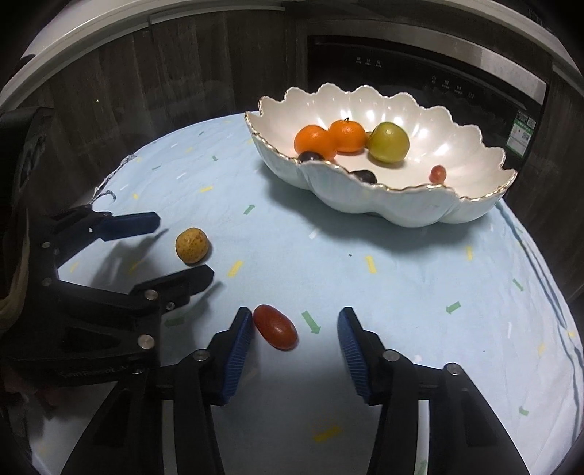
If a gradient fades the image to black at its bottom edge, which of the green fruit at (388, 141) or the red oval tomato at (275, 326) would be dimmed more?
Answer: the red oval tomato
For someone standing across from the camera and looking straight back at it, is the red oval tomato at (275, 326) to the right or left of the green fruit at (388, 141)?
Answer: right
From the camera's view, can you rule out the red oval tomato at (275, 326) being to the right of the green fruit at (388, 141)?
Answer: yes
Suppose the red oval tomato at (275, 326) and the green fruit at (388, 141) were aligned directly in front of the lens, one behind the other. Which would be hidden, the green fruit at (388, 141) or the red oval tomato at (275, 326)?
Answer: the green fruit
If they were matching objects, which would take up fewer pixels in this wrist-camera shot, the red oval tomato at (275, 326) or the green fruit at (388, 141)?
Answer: the green fruit
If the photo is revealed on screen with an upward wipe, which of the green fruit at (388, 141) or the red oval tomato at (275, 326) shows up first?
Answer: the red oval tomato
